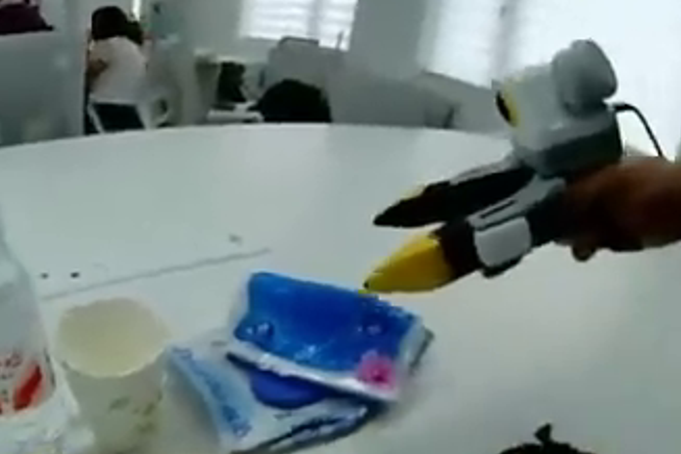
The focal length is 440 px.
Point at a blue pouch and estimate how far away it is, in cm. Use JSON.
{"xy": [346, 342], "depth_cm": 34.3}
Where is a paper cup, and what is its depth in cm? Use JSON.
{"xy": [109, 342], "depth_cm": 23.6}
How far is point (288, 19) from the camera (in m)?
3.349
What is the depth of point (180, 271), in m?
0.424
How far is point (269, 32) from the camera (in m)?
3.569
